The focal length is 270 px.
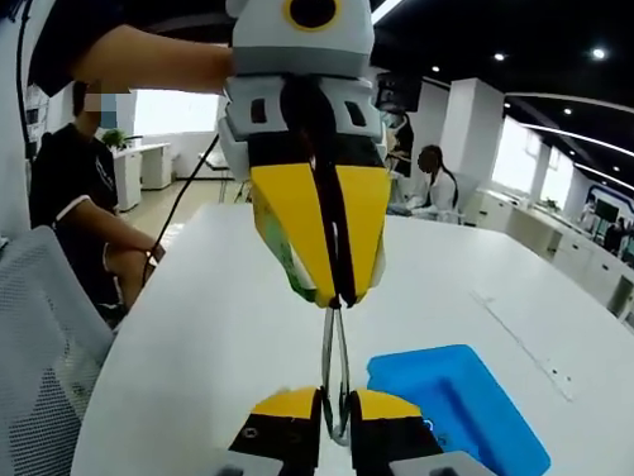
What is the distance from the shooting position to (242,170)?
104mm

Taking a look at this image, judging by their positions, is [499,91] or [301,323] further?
[499,91]

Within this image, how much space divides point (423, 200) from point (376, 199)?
2297mm

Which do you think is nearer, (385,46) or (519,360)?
(519,360)

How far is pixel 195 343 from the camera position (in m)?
0.26

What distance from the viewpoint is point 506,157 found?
13.358 ft

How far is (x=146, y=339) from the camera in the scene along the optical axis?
0.25m

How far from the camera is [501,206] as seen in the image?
2670mm

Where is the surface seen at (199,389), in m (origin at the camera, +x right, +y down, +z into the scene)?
(-0.115, 0.138, 0.206)

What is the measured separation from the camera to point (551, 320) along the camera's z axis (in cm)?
37.0

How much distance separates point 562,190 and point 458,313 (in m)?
6.22

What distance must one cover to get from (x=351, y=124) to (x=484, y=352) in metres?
0.35

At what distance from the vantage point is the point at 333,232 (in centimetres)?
8.6

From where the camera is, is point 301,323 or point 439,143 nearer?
point 301,323

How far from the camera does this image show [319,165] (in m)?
0.11

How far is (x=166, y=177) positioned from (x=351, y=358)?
446.3 centimetres

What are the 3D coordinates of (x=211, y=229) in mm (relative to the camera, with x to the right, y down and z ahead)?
(-232, -22, 561)
